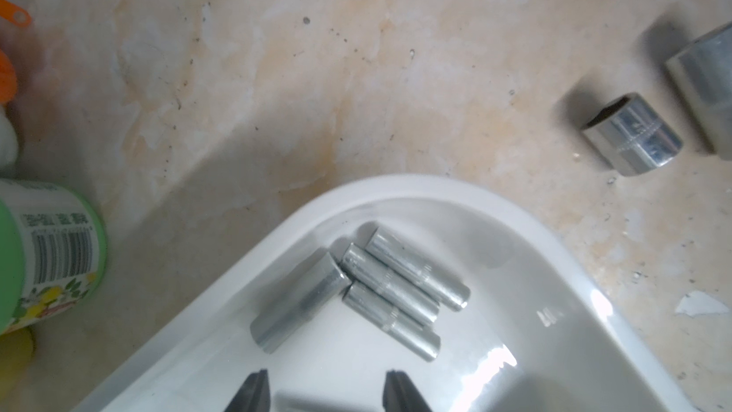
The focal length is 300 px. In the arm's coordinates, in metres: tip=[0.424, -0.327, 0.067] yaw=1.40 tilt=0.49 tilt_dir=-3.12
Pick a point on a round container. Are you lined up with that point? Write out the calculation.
Round container: at (13, 238)
Spot straight below the gripper: (343, 333)
Offset right in the picture ≈ -0.120 m
Offset up in the picture ≈ 0.044 m
Picture right, in the arm's axes = (cos(yaw), sin(yaw)) = (cos(1.40), sin(1.40)) = (0.170, 0.985)
Picture up, in the arm's axes = (-sin(yaw), cos(yaw)) = (-0.985, 0.170)
Move = offset right * picture right + offset up * picture up = -0.120 * (0.170, 0.985) + 0.044 * (-0.985, 0.170) = (-0.064, -0.111) m
Target = tip + move = (0.424, -0.327) + (-0.064, -0.111) = (0.360, -0.438) m
Distance to move = sqrt((-0.064)^2 + (-0.111)^2) = 0.128 m
Lined up (within 0.02 m)? 0.128 >= 0.02, so no
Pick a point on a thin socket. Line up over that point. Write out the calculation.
Thin socket: at (411, 264)
Spot straight below the gripper: (343, 333)
Offset right in the picture ≈ 0.031 m
Offset up in the picture ≈ 0.032 m
Picture right, in the arm's axes = (cos(yaw), sin(yaw)) = (cos(1.40), sin(1.40)) = (0.170, 0.985)
Picture up, in the arm's axes = (-sin(yaw), cos(yaw)) = (-0.985, 0.170)
Move = offset right * picture right + offset up * picture up = 0.031 * (0.170, 0.985) + 0.032 * (-0.985, 0.170) = (-0.026, 0.036) m
Target = tip + move = (0.424, -0.327) + (-0.026, 0.036) = (0.398, -0.291) m
Distance to move = sqrt((-0.026)^2 + 0.036^2) = 0.044 m
Lined up before the move (within 0.02 m)? 0.044 >= 0.02, so no
